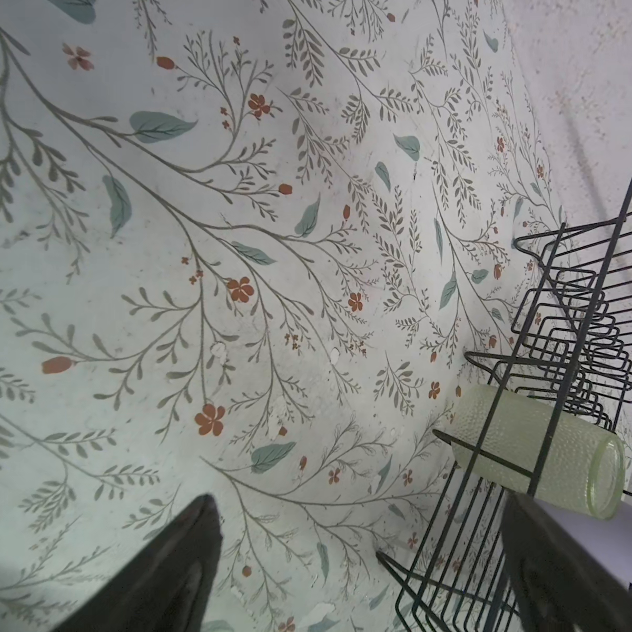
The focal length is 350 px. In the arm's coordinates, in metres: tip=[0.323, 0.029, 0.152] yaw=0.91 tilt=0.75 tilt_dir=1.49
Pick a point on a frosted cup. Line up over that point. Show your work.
Frosted cup: pixel (583, 470)
Going straight down, the gripper lands at: (206, 387)
Offset right in the image: about 0.211 m
Offset up in the image: about -0.065 m
Image right, in the arm's axes = (cos(yaw), sin(yaw)) = (cos(0.91), sin(0.91)) = (0.614, 0.790)
Image up, in the arm's axes = (-sin(yaw), cos(yaw)) = (-0.790, 0.614)
Move = offset right * image right + offset up * image up = 0.211 * (0.614, 0.790) + (-0.065) * (-0.790, 0.614) = (0.181, 0.127) m
New position = tip + move = (0.323, 0.029) + (0.181, 0.127) = (0.504, 0.156) m
Length of the move = sqrt(0.181^2 + 0.127^2) = 0.221 m
Lined up before the move (within 0.02 m)? 0.221 >= 0.02, so no
